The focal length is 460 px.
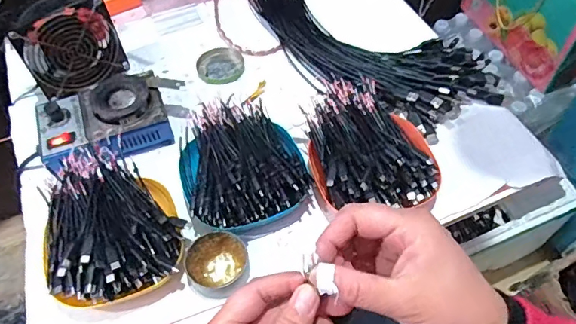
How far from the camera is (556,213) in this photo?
0.838 m

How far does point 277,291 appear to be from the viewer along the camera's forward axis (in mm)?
292

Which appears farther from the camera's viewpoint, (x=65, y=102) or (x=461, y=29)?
(x=461, y=29)

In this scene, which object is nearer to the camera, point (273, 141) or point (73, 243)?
point (73, 243)

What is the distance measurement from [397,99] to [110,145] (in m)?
0.354

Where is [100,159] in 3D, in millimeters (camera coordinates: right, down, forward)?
(-206, -2, 513)

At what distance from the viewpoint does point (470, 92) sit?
59.5 cm

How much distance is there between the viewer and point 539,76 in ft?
3.242

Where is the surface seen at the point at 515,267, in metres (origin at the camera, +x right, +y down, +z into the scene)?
(0.483, 0.225, 0.965)

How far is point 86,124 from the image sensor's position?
0.553 metres

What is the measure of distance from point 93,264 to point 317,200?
0.789 ft

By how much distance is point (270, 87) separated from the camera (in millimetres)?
642

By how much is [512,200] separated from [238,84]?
711mm

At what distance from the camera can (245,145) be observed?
51.4 cm

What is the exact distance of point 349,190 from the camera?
0.475 m

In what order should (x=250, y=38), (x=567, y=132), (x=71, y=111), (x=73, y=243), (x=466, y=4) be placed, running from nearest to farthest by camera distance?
(x=73, y=243) → (x=71, y=111) → (x=250, y=38) → (x=567, y=132) → (x=466, y=4)

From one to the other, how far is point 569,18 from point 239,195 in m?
0.758

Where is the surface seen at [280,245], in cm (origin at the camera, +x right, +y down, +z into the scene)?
(-0.9, 9.1, 49.9)

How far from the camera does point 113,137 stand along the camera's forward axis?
0.536 metres

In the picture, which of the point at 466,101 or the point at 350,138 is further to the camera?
the point at 466,101

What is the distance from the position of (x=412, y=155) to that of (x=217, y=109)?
0.232m

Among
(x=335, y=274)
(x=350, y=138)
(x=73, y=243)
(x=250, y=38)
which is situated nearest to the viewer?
(x=335, y=274)

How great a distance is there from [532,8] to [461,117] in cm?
50.5
